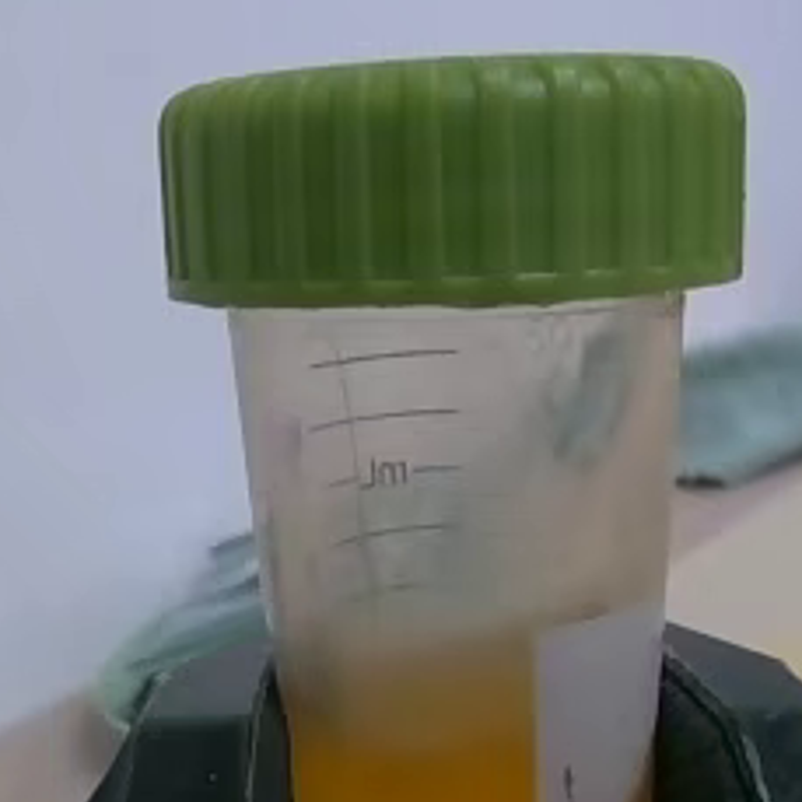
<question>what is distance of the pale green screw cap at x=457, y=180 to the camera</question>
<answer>around 6.6 cm</answer>
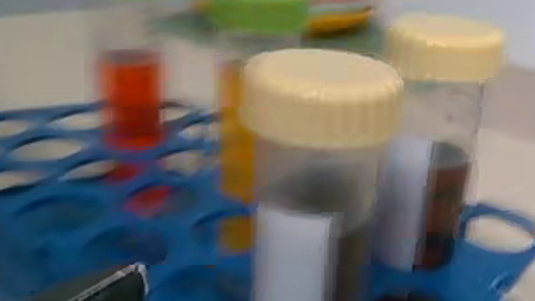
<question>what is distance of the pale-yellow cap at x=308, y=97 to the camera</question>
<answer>around 12.6 cm</answer>
